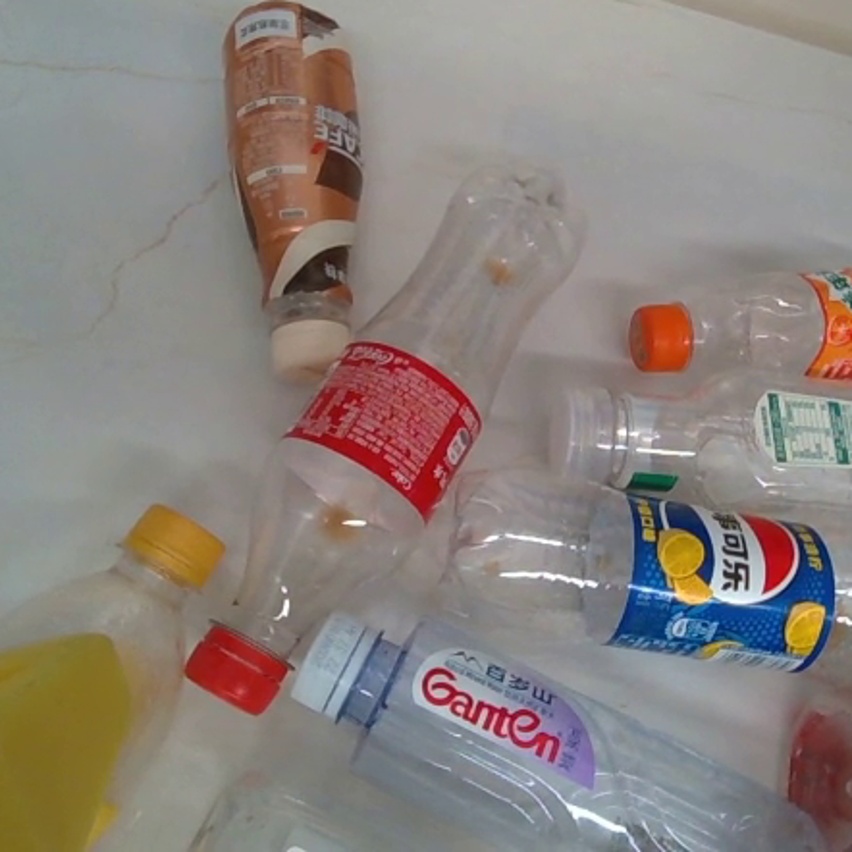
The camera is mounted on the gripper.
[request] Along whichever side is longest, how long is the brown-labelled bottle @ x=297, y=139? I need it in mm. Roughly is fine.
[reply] 167
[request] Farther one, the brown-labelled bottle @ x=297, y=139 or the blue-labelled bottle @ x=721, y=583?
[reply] brown-labelled bottle
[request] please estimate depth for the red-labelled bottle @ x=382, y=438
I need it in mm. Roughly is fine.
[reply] 257
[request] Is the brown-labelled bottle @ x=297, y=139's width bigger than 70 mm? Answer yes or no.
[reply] no
